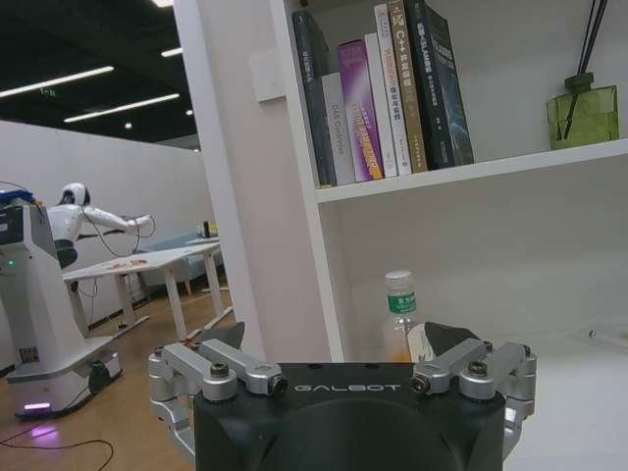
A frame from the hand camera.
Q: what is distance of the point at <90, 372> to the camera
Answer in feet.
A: 8 ft
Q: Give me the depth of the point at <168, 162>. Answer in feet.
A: 20 ft
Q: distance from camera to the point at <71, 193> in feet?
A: 9 ft
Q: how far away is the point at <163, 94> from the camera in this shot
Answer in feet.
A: 21 ft
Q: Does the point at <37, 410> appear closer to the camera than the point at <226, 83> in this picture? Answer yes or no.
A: no
